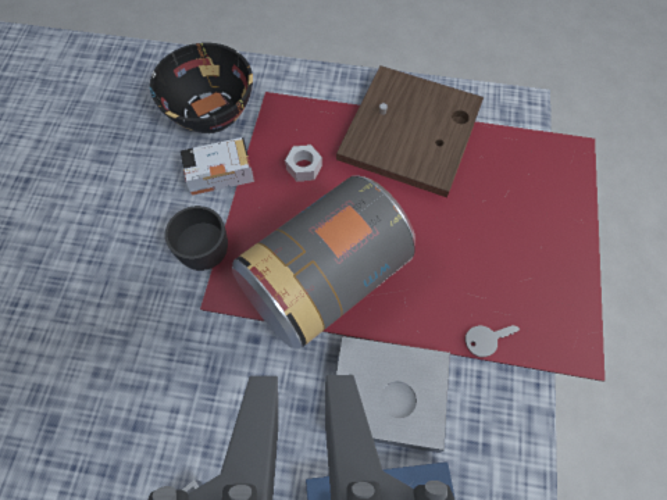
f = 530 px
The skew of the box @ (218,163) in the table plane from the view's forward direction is 74°.
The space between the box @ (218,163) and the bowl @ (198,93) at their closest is 1.3 cm.
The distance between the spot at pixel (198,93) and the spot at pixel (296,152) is 11.5 cm.
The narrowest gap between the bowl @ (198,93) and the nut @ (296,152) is 5.1 cm.
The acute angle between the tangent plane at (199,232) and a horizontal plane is 1°.
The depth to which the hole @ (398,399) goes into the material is 0.4 cm.
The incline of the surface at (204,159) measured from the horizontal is 0°.
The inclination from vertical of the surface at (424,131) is 90°.
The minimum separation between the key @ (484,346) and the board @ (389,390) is 1.7 cm.
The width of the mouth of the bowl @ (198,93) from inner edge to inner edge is 7.8 cm.
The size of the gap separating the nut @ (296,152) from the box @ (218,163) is 2.9 cm.
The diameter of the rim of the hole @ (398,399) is 2.4 cm.
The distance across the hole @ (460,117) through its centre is 1.5 cm.
